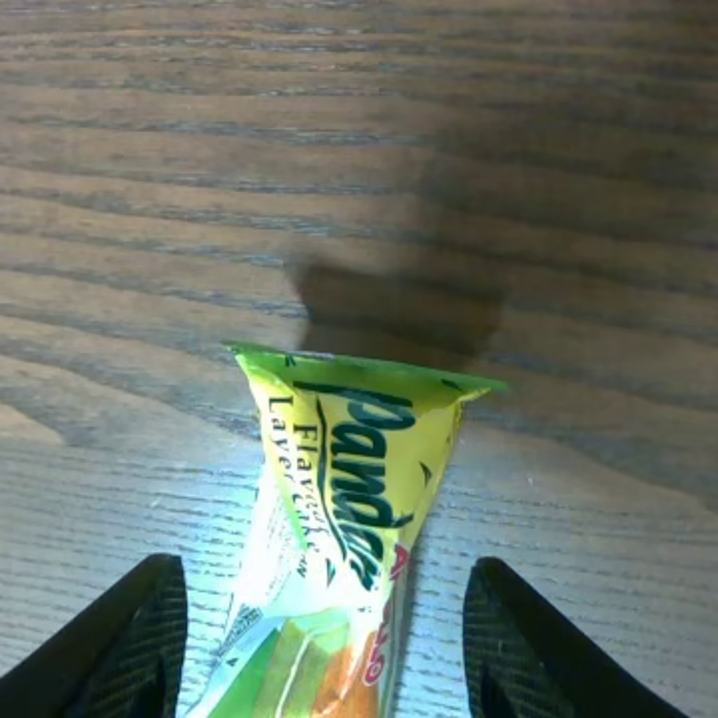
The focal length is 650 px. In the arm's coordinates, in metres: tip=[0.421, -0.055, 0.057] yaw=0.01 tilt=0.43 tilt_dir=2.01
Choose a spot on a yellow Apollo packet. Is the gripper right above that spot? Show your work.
Yellow Apollo packet: at (361, 415)
Going straight down, the gripper lands at: (345, 524)
Error right in the image: about 0.003 m
Error up in the image: about 0.022 m
Image right, in the arm's axes = (cos(yaw), sin(yaw)) = (cos(0.01), sin(0.01)) = (1.000, 0.010)
Image up, in the arm's axes = (-sin(yaw), cos(yaw)) = (-0.010, 1.000)
Move = error right * image right + error up * image up = 0.003 * (1.000, 0.010) + 0.022 * (-0.010, 1.000) = (0.003, 0.022) m
Goal = tip + move = (0.421, -0.055) + (0.003, 0.022) = (0.424, -0.033) m
Length of the move = sqrt(0.003^2 + 0.022^2) = 0.022 m
Lined up (within 0.02 m)? 0.022 >= 0.02, so no
